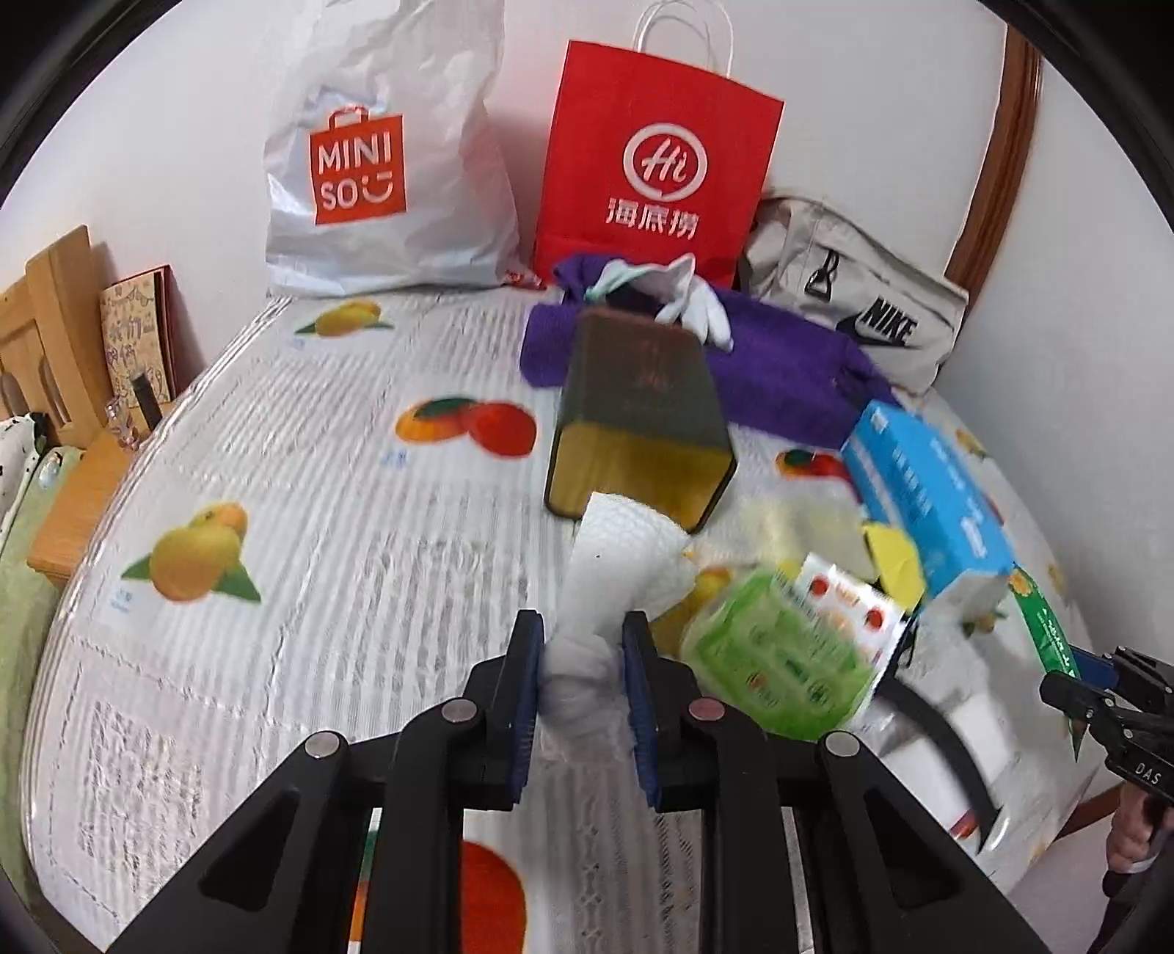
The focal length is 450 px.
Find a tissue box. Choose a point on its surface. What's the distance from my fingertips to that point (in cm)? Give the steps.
Where the fingertips would meet: at (579, 627), depth ≈ 13.1 cm
Tissue box: at (642, 428), depth ≈ 18.3 cm
Ahead = object depth − fingertip depth = 18.3 − 13.1 = 5.2 cm
Right of the fingertips ≈ 2.6 cm
Down from the fingertips ≈ -6.8 cm
Straight-line distance = √(ahead² + right² + down²) = √(5.2² + 2.6² + (-6.8)²) = 8.9 cm
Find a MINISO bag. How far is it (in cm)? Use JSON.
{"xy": [389, 187], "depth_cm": 26.6}
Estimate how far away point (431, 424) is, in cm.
25.3
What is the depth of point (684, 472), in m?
0.20
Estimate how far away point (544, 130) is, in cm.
38.8
